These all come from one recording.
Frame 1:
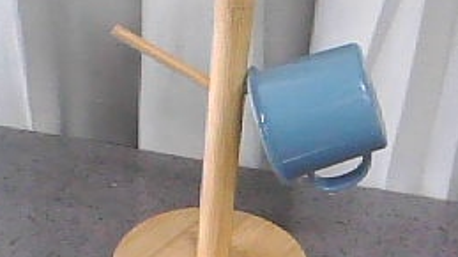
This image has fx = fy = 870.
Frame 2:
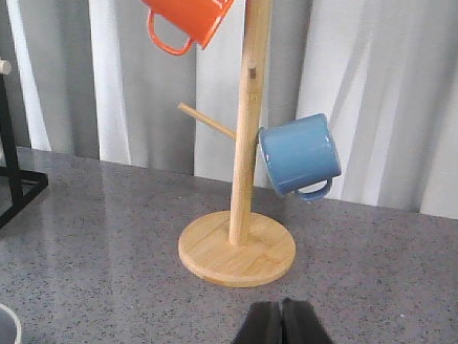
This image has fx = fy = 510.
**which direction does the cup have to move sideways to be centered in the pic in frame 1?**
Left

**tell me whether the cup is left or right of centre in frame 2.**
Right

